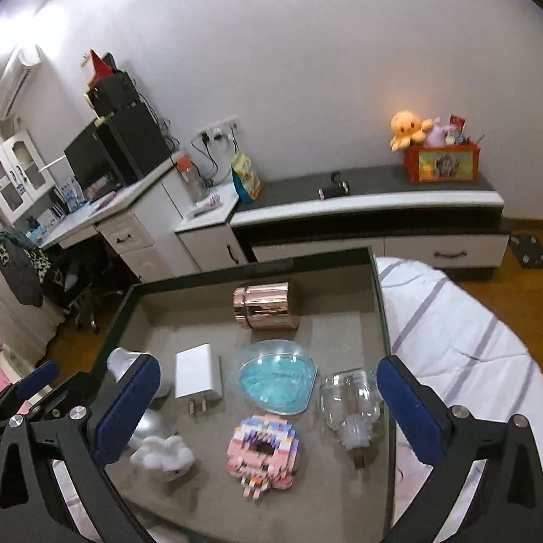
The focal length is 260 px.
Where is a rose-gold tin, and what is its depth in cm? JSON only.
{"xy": [266, 305], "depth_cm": 22.5}
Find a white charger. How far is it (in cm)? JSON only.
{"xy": [198, 374], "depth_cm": 21.6}
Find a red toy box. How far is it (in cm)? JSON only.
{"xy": [442, 162], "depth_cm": 77.3}
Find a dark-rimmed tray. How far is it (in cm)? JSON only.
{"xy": [382, 315], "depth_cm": 17.0}
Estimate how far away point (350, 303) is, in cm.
23.8
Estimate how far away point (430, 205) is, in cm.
77.8
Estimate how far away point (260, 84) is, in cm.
91.7
